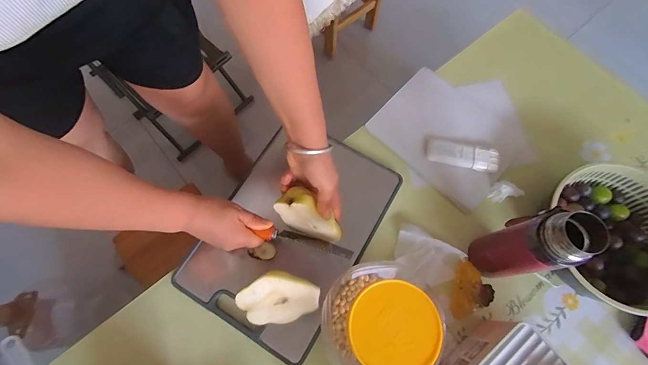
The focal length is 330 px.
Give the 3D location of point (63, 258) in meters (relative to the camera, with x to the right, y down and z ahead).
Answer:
(-0.752, 0.219, 0.941)

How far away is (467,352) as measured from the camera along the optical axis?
0.457m

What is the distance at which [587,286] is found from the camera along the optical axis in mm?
471

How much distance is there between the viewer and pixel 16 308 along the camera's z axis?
676 millimetres

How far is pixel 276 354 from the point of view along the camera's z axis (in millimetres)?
486

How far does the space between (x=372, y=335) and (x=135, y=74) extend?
1.931 feet

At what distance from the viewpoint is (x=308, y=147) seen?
422mm

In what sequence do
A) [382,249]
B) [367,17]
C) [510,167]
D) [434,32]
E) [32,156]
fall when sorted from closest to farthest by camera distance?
[32,156]
[382,249]
[510,167]
[367,17]
[434,32]

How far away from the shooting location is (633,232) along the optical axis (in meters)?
0.545

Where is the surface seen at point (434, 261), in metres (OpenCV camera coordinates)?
(0.181, 0.128, 0.532)

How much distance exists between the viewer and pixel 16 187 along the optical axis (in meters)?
0.281

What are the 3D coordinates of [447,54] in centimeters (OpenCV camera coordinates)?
(64.3, -66.5, 169.4)

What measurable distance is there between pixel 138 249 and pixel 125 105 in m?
0.690

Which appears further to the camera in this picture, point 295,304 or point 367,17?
point 367,17

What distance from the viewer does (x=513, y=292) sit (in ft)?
1.760

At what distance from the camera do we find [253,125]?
1254 mm

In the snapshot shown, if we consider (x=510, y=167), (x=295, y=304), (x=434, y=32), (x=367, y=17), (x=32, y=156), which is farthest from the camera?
(x=434, y=32)

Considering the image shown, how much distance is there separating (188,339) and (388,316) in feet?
1.090

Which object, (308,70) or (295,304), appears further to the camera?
(295,304)

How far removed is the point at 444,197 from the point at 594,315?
0.966 feet

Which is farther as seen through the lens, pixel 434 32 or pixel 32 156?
pixel 434 32

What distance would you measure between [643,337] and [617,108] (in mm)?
443

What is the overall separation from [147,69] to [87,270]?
28.27 inches
